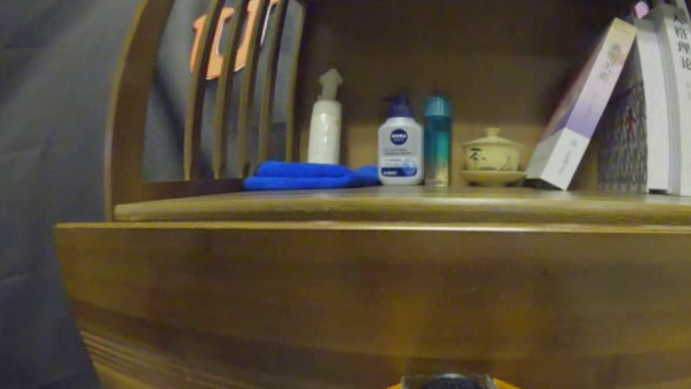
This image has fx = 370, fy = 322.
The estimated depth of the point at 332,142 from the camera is 0.521 m.
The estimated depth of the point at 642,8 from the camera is 0.355 m.
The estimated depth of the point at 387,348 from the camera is 0.140 m.
